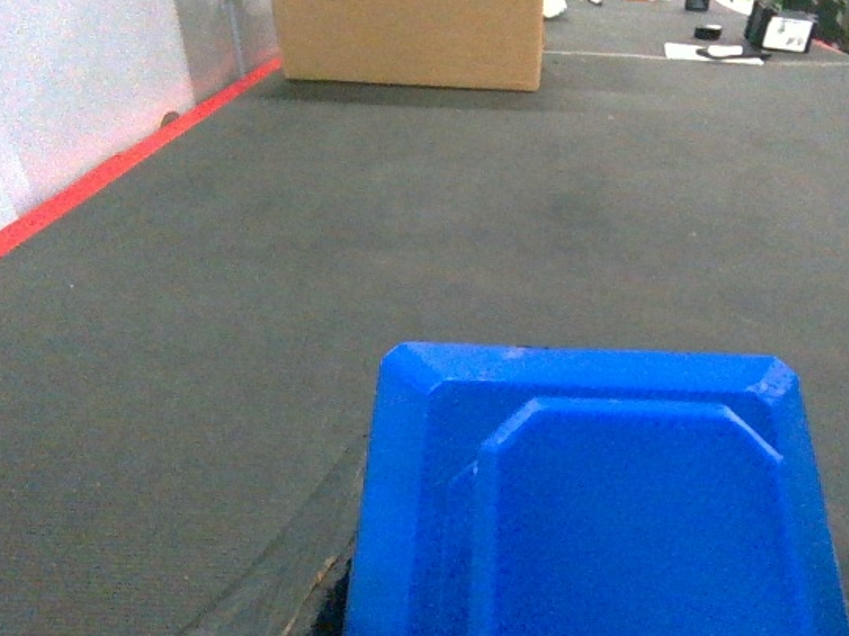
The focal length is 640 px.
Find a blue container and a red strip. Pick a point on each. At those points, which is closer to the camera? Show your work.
Blue container: at (561, 495), depth ≈ 6.1 cm
Red strip: at (94, 180), depth ≈ 75.6 cm
Compare the depths: 6.1 < 75.6
Closer: blue container
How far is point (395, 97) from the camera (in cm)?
107.2
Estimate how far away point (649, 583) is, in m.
0.063
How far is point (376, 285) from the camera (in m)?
0.553
